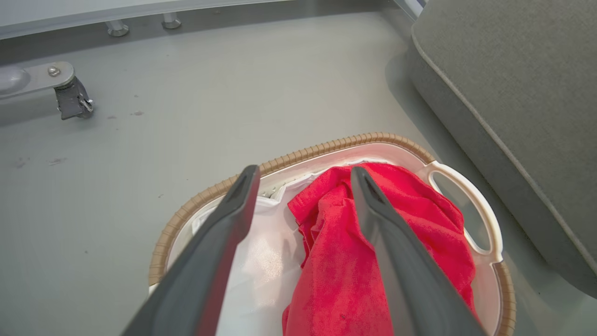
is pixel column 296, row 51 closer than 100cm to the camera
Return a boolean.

True

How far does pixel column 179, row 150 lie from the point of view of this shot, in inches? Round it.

14in

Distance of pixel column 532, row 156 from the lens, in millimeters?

307mm

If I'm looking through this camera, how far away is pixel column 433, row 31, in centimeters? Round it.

38cm

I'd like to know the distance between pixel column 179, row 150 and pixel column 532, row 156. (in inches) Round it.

21in

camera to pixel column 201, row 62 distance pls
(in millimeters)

449mm

